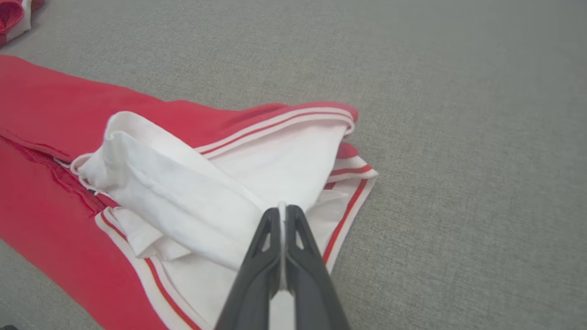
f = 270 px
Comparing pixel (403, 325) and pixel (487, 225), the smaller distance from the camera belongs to pixel (403, 325).
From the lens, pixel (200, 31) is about 289 millimetres away.
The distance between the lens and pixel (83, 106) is 228 millimetres.
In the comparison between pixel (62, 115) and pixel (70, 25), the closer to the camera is pixel (62, 115).
